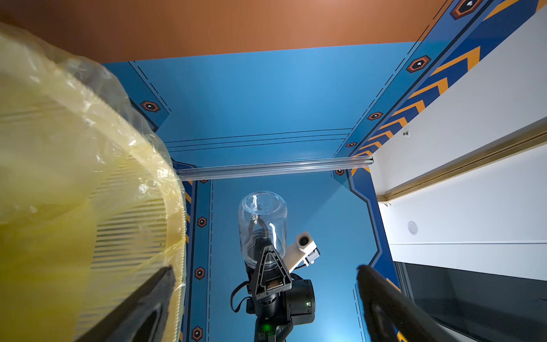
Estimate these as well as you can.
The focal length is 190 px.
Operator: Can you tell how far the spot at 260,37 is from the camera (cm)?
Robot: 36.3 cm
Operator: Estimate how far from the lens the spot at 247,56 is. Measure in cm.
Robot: 39.7 cm
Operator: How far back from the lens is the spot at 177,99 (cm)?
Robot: 49.5 cm
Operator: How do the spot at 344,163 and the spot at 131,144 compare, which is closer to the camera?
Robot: the spot at 131,144
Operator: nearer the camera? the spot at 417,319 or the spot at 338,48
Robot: the spot at 417,319
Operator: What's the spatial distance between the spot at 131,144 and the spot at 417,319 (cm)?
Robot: 19.6 cm
